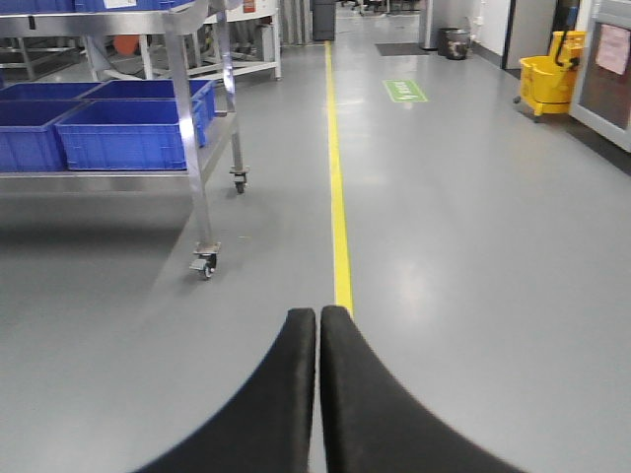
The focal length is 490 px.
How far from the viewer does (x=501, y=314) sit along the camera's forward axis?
1.542 meters

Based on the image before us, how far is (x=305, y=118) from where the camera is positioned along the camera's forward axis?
3.512 metres

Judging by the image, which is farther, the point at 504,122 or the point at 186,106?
the point at 504,122

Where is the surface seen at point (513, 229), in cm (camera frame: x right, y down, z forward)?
(82.1, 4.4, 202.9)

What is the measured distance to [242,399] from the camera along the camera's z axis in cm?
7.8

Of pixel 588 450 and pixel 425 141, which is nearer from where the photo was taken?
pixel 588 450

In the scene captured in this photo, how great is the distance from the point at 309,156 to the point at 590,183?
4.801 feet

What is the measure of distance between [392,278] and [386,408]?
1.686m

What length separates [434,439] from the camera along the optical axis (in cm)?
6.5

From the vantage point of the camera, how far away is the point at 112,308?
1.625 m

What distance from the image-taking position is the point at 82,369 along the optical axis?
4.540 ft

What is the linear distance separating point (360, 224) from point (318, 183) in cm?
47.5

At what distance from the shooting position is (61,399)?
50.75 inches

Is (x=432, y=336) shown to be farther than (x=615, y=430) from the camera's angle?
Yes

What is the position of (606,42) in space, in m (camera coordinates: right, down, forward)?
(1.573, -0.948, 2.649)

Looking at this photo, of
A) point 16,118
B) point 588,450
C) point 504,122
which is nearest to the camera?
point 588,450

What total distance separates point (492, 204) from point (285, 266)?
1.042m

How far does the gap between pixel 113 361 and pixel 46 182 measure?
0.653 metres

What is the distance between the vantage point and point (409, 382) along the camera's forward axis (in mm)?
1297

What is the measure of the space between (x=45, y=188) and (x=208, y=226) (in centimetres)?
53.8

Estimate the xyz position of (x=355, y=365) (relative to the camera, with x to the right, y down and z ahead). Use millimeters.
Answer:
(7, 26, 88)

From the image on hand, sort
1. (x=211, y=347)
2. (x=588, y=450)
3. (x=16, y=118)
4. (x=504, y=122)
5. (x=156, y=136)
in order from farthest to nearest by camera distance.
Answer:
(x=504, y=122)
(x=16, y=118)
(x=156, y=136)
(x=211, y=347)
(x=588, y=450)

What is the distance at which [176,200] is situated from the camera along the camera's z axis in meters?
2.362
